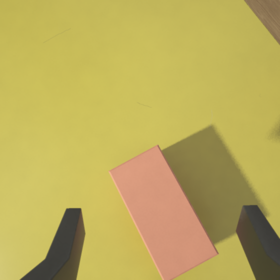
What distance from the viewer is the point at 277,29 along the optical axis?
1092 millimetres

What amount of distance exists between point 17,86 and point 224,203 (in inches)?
8.02

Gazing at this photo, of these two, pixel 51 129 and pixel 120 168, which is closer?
pixel 120 168

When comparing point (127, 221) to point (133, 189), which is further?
point (127, 221)

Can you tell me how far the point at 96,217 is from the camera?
0.676 feet

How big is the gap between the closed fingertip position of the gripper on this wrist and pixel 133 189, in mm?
66

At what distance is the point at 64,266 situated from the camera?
8.3cm

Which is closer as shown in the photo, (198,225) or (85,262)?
(198,225)

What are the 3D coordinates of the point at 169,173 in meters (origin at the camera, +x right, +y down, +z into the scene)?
(0.020, 0.022, 0.172)

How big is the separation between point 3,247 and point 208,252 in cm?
16.0

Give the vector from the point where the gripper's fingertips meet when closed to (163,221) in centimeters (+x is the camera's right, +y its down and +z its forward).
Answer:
(0.6, 1.9, 5.9)

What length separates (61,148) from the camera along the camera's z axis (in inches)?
8.64

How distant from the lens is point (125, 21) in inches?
9.35

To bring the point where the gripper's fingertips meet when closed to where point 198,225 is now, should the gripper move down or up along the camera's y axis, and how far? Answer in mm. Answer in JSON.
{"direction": "down", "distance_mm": 21}

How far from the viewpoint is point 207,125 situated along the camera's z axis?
0.698 ft

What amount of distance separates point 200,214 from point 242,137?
0.227 feet

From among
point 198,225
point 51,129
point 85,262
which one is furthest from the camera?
point 51,129

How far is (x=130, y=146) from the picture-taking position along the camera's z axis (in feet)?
0.70

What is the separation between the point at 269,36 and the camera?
223 millimetres

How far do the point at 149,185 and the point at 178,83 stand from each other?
97 mm

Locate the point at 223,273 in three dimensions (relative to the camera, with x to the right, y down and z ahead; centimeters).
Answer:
(6.2, 9.8, 19.1)

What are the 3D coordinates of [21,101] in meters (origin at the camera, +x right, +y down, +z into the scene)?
(-0.105, -0.034, 0.231)

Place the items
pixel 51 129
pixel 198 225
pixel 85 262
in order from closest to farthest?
pixel 198 225
pixel 85 262
pixel 51 129

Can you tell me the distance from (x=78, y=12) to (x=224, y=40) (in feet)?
0.45

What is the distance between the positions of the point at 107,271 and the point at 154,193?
0.08m

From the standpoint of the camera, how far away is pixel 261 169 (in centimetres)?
20.3
